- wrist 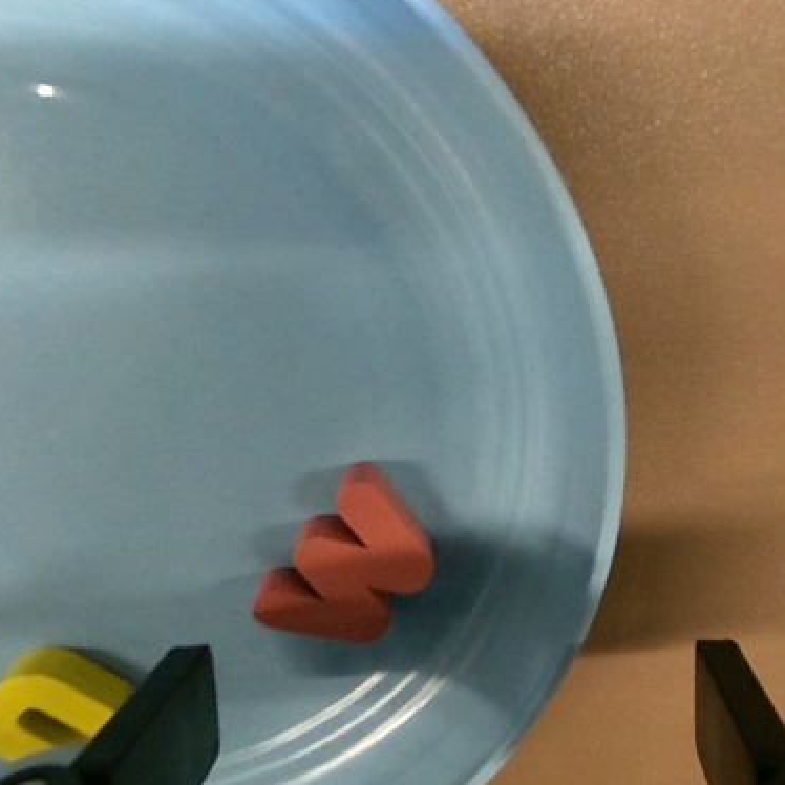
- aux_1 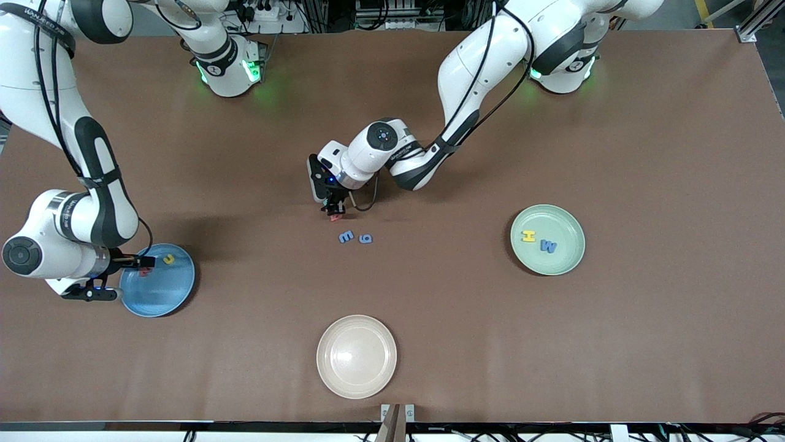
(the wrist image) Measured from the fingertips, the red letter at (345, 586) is 1 in away.
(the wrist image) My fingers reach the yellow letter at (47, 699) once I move 3 in to the left, 0 in down and 0 in back.
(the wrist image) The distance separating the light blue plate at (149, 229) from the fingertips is 4 in.
